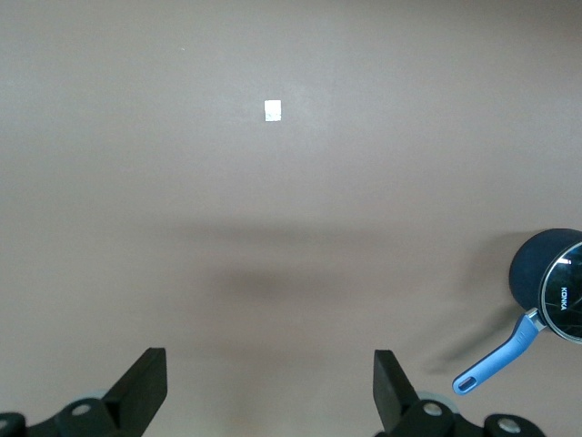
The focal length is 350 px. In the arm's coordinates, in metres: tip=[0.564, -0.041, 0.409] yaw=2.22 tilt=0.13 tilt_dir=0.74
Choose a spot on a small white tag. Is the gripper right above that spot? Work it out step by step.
Small white tag: pixel (271, 105)
Where the gripper would land: (284, 206)
Gap right in the image ~ -0.017 m
Gap up in the image ~ 0.157 m
Image right, in the arm's axes = (cos(yaw), sin(yaw)) = (cos(2.22), sin(2.22)) = (-0.605, 0.797)
Image up, in the arm's axes = (-sin(yaw), cos(yaw)) = (-0.797, -0.605)
Move = gap right * image right + gap up * image up = -0.017 * (-0.605, 0.797) + 0.157 * (-0.797, -0.605) = (-0.115, -0.109) m
Target = tip + move = (0.564, -0.041) + (-0.115, -0.109) = (0.449, -0.150) m
Length of the move = sqrt((-0.115)**2 + (-0.109)**2) = 0.158 m
Lined up (within 0.02 m)? 0.158 >= 0.02, so no
